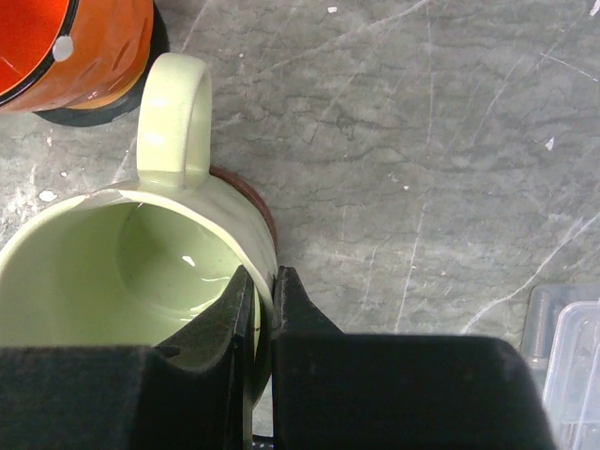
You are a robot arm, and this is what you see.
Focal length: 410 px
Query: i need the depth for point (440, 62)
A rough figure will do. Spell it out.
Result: twenty centimetres
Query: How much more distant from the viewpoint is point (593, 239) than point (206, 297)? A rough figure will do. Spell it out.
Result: four centimetres
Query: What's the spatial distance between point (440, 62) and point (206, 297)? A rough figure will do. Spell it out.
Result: sixteen centimetres
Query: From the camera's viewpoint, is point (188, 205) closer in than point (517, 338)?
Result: yes
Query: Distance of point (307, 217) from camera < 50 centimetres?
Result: yes
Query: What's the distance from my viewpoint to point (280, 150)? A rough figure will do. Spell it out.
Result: twenty-one centimetres
